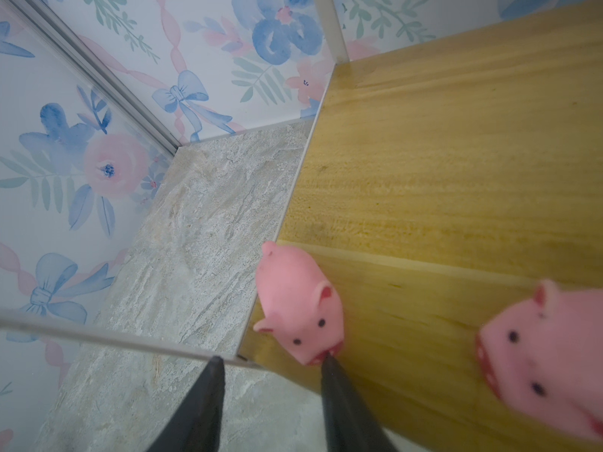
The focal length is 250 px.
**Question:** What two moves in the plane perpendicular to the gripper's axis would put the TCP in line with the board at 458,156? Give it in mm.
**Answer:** 87 mm right / 62 mm up.

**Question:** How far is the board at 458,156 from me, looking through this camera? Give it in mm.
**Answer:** Approximately 117 mm.

